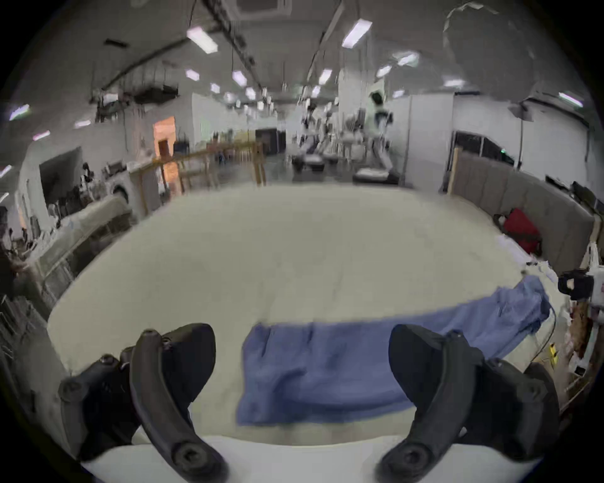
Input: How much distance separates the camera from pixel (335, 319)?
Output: approx. 27.7 centimeters
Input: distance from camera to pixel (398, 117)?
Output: approx. 265.0 centimeters
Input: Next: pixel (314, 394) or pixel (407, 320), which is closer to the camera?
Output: pixel (314, 394)
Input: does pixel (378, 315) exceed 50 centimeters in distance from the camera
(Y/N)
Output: N
